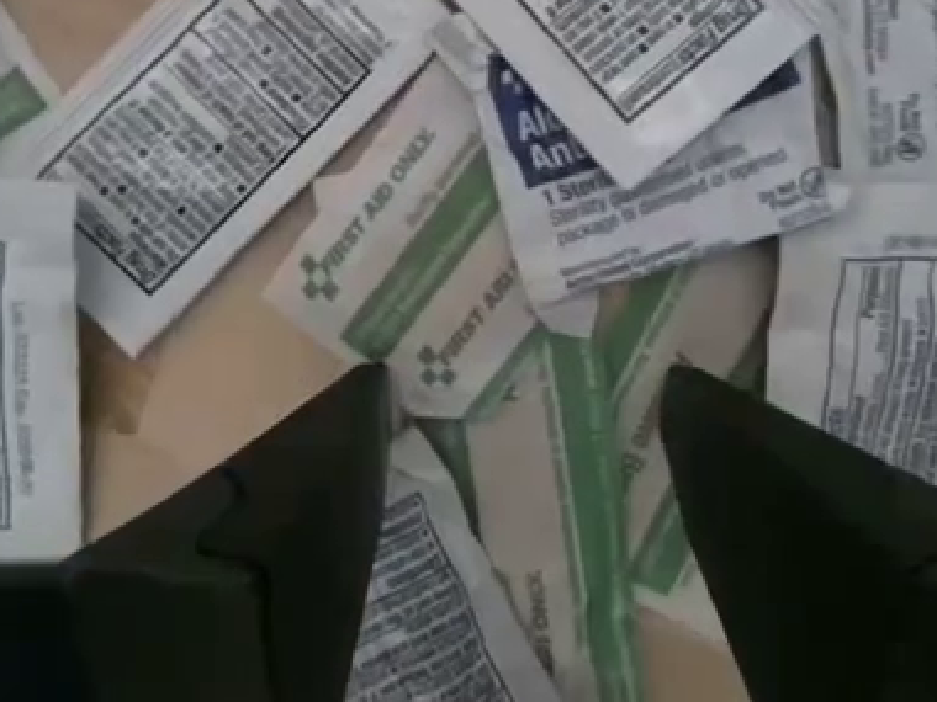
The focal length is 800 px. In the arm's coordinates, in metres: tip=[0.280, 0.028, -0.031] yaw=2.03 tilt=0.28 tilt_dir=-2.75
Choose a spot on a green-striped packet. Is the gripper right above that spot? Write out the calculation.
Green-striped packet: at (541, 422)
Spot straight below the gripper: (530, 396)
Gap right in the image ≈ -0.001 m
Gap up in the image ≈ 0.002 m
Image right, in the arm's axes = (cos(yaw), sin(yaw)) = (cos(2.03), sin(2.03)) = (-0.443, 0.896)
Image up, in the arm's axes = (-sin(yaw), cos(yaw)) = (-0.896, -0.443)
Move = gap right * image right + gap up * image up = -0.001 * (-0.443, 0.896) + 0.002 * (-0.896, -0.443) = (-0.001, -0.002) m
Goal = tip + move = (0.280, 0.028) + (-0.001, -0.002) = (0.279, 0.026) m
Distance to move = sqrt((-0.001)^2 + (-0.002)^2) = 0.002 m
Lined up (within 0.02 m)? 0.002 < 0.02, so yes
